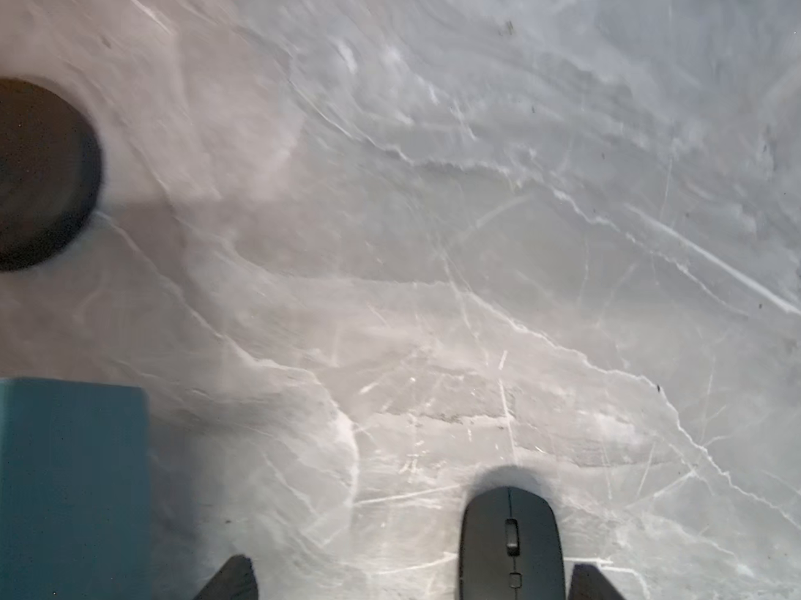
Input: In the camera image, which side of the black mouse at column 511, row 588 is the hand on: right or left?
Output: left
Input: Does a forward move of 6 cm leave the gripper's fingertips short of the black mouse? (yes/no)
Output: yes
